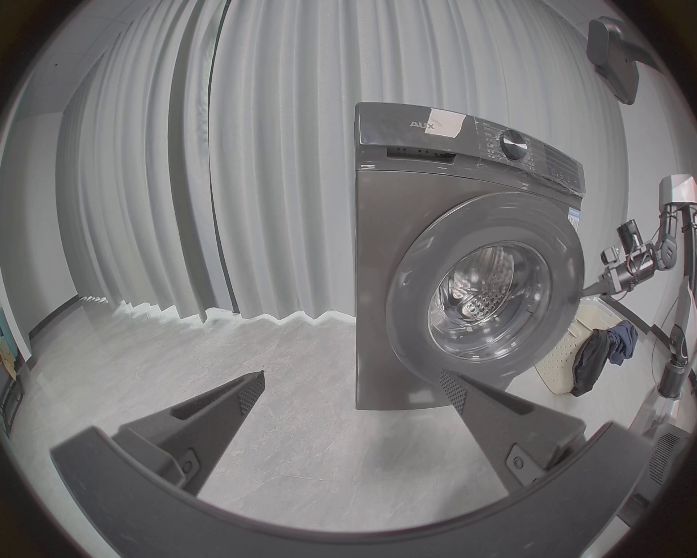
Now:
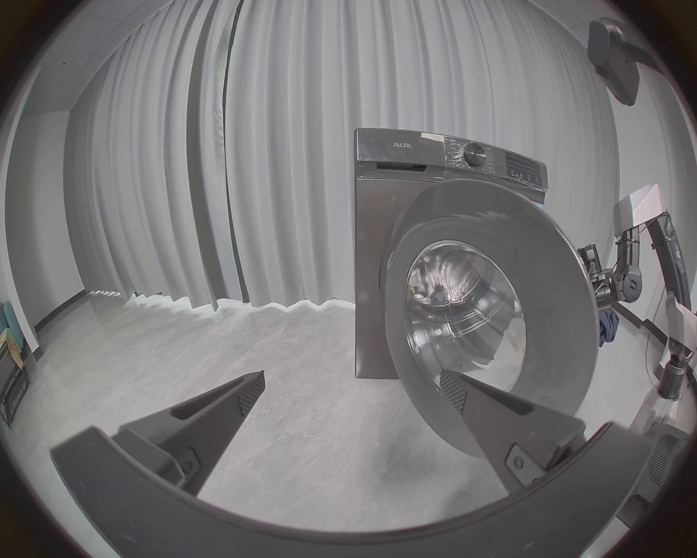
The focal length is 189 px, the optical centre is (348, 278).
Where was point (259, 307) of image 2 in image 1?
[250, 319]
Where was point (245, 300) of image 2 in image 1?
[235, 310]
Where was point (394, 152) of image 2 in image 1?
[411, 134]
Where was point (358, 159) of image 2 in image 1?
[361, 143]
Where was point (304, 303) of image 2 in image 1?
[299, 315]
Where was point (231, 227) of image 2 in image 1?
[217, 231]
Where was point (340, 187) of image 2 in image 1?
[338, 185]
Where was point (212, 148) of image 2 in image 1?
[196, 144]
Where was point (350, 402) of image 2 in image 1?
[349, 437]
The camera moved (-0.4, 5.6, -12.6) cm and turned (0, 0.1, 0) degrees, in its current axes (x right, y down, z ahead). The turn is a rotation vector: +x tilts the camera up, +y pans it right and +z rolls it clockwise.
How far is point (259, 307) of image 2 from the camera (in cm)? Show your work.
Same point in image 1: (250, 319)
Lens distortion: too large to triangulate
Depth by eye: about 123.0 cm
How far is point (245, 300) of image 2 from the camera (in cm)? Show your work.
Same point in image 1: (235, 310)
Lens distortion: too large to triangulate
Depth by eye: about 122.9 cm
